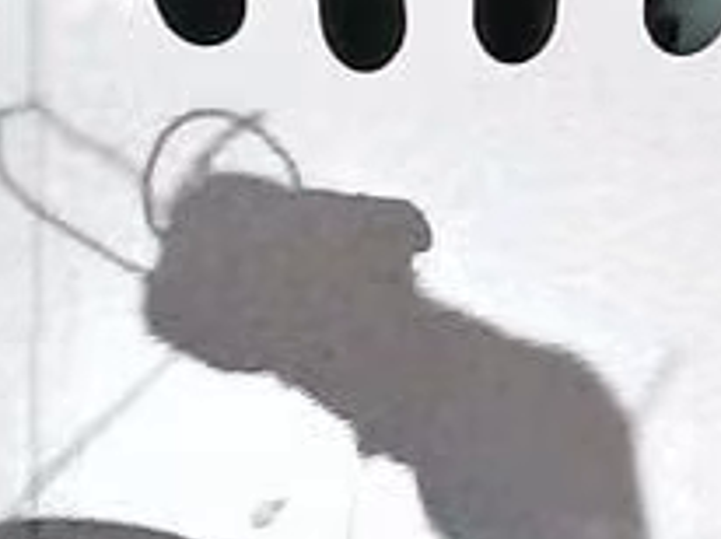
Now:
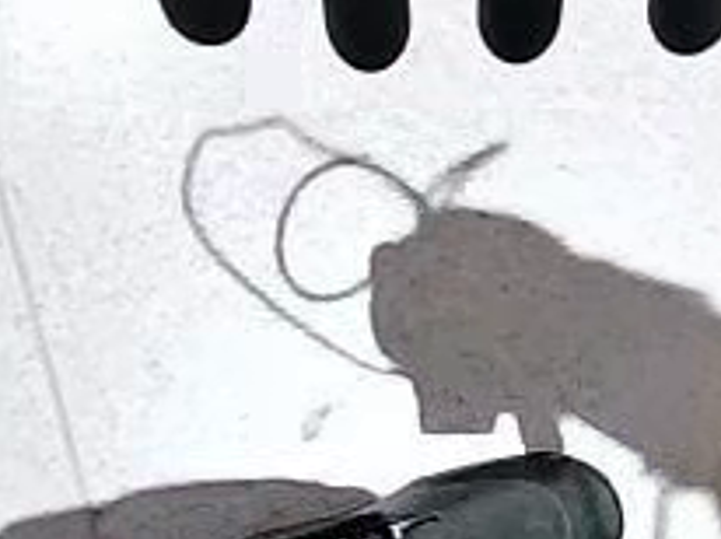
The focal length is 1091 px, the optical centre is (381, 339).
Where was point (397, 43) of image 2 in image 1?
on the gripper
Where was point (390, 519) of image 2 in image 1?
out of view
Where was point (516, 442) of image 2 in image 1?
out of view
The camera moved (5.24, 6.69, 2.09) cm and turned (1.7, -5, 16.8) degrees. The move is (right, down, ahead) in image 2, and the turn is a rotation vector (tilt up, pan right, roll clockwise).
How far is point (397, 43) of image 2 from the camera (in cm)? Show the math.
In image 1: it moves with the camera, so can't triangulate
Depth ~ 18.8 cm
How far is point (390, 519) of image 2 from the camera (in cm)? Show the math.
In image 1: out of view, so can't triangulate
Depth ~ 47.9 cm
